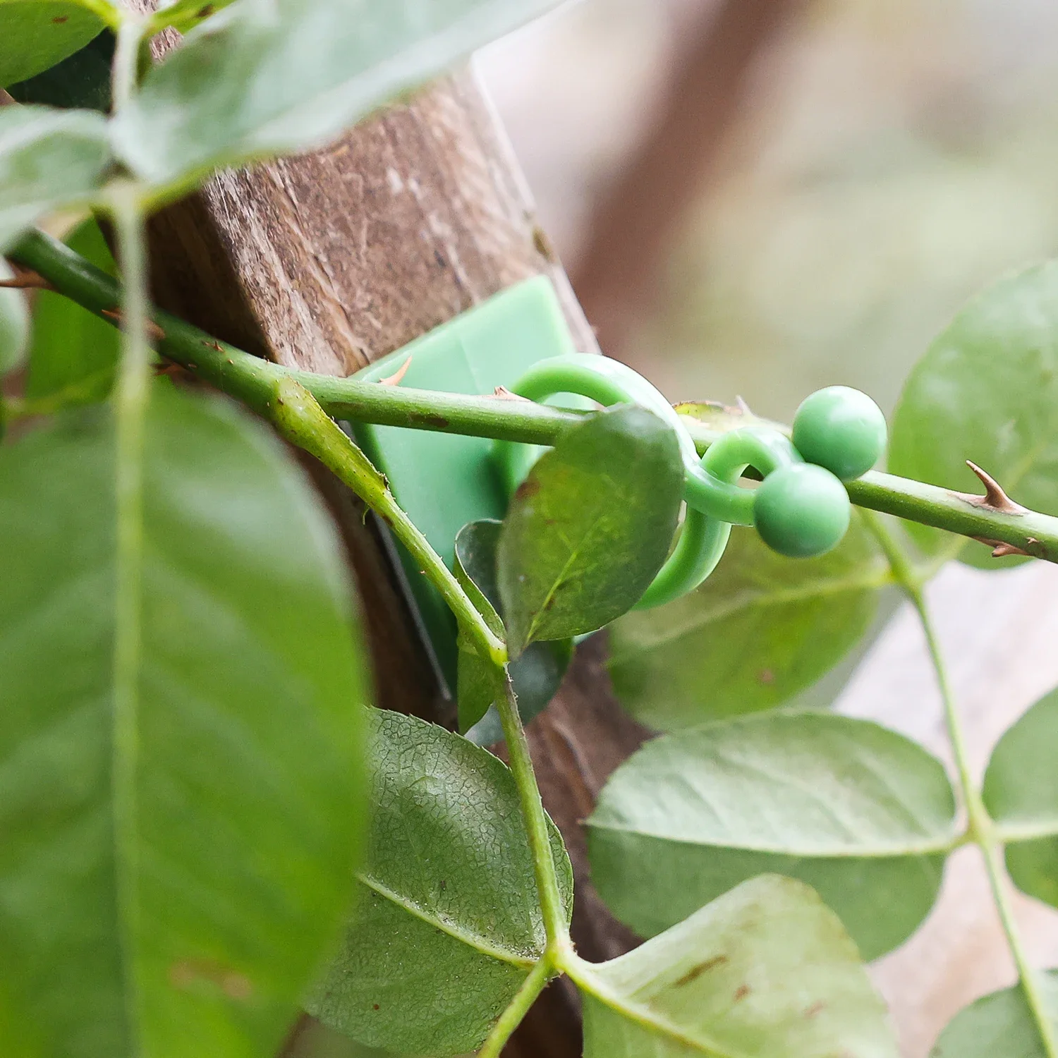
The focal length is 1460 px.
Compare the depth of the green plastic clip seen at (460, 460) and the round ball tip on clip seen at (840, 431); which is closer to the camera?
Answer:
round ball tip on clip
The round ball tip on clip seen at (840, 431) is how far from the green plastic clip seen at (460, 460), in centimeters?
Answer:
3.3
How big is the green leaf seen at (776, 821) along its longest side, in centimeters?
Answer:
2.7
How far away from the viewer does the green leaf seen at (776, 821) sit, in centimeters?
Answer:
10.7
